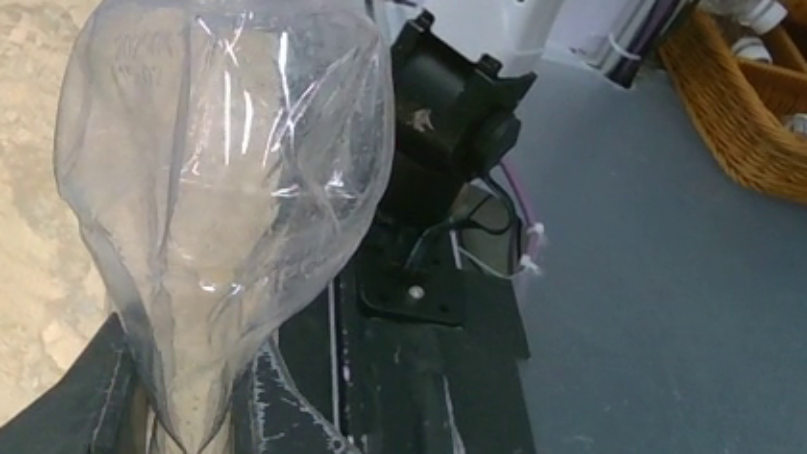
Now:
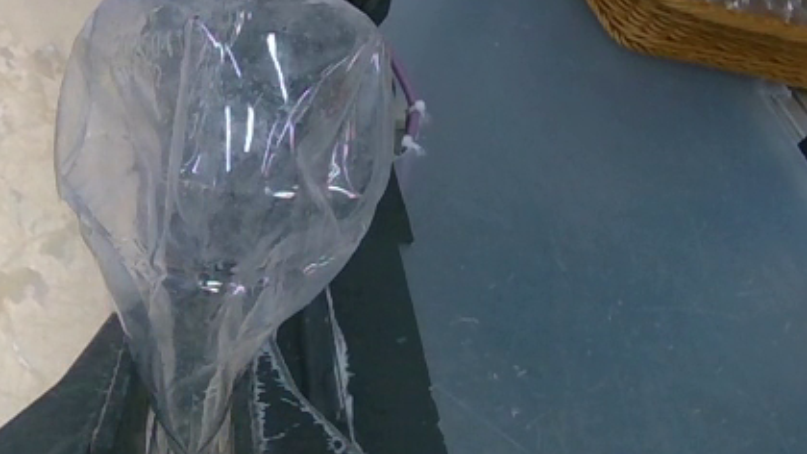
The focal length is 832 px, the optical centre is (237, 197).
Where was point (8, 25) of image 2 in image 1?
hidden
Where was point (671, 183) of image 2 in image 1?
[790, 324]
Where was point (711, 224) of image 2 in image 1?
out of view
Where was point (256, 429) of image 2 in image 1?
on the gripper
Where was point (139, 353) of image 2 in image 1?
on the gripper
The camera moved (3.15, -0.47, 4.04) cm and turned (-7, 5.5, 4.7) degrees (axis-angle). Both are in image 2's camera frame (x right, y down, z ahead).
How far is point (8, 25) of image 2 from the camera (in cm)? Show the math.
Match in image 1: hidden, so can't triangulate
Depth ≈ 54.5 cm
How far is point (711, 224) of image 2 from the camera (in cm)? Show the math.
Match in image 1: out of view, so can't triangulate
Depth ≈ 59.6 cm
